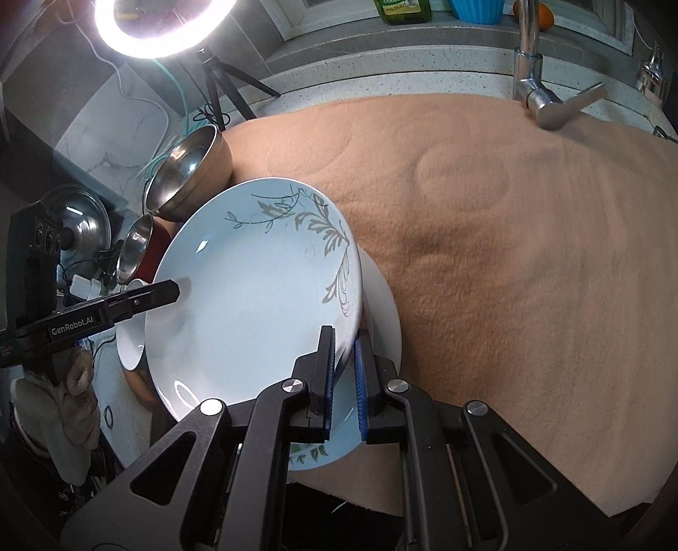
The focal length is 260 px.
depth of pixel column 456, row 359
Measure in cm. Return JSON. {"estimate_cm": 16.0}
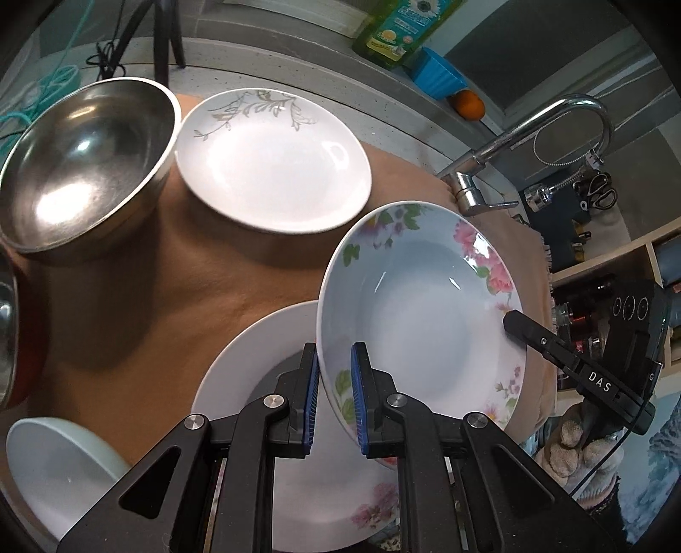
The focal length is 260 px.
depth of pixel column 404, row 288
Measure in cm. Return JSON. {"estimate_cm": 16.7}
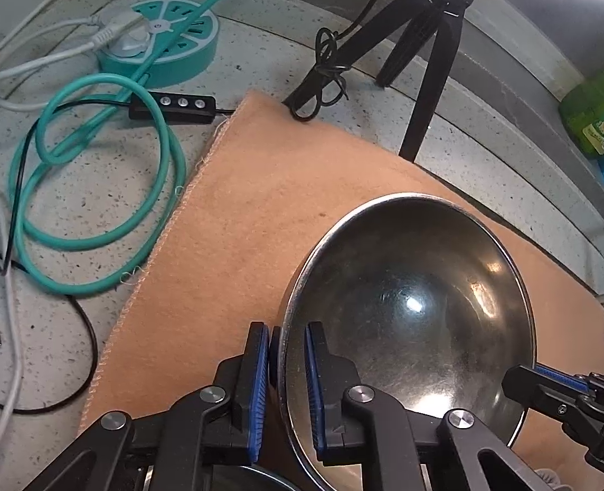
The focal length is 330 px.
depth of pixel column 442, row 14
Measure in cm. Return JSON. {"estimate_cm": 15.1}
